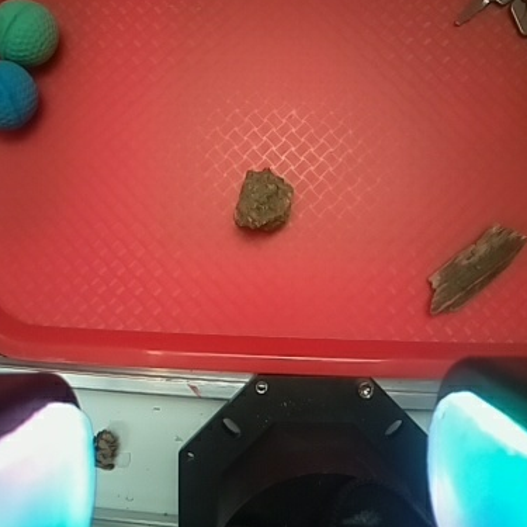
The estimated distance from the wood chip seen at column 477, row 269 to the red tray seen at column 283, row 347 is 127 mm.
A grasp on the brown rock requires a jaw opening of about 32 mm.
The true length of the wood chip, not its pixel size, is 69 mm.
